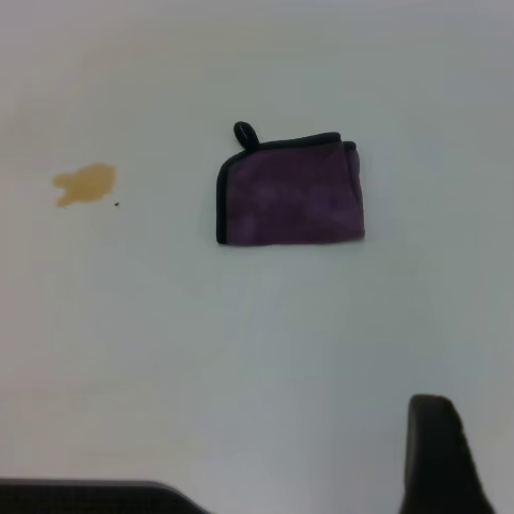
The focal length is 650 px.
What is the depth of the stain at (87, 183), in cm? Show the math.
Actual size: about 4.5 cm
Edge pixels: (65, 189), (115, 177)
Size in pixels = sqrt((115 - 65)^2 + (189 - 177)^2) = 51 px
Depth = focal length * actual size / size in pixels = 650 * 4.5 / 51 = 57.4 cm
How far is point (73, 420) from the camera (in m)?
0.477
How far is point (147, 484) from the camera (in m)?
0.451
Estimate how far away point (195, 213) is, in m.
0.578
